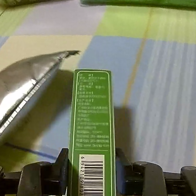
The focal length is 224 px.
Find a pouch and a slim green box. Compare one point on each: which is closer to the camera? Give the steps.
Pouch: pixel (14, 106), depth: about 18.8 cm
Slim green box: pixel (93, 120), depth: about 12.8 cm
Comparison: 12.8 < 18.8
Closer to the camera: slim green box
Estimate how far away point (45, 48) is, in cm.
30.1
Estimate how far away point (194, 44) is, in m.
0.254
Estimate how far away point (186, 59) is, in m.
0.242
